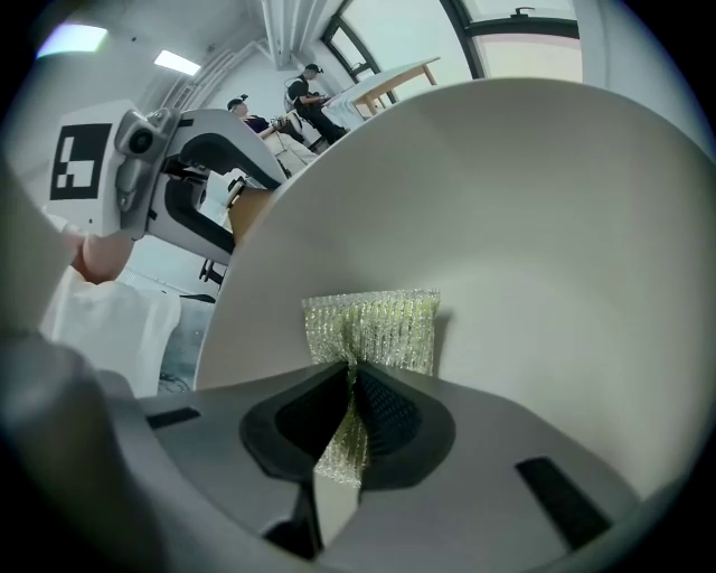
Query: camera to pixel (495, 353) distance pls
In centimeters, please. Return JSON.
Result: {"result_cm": 8.0}
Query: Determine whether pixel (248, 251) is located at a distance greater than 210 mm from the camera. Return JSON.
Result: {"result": false}
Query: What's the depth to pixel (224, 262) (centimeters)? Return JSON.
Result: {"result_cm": 11.5}
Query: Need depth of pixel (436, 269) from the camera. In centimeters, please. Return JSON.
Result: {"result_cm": 11.2}
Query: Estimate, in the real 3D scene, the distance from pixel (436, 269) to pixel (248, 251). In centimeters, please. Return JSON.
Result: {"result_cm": 12.8}
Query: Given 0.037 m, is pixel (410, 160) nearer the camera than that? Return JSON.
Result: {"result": false}
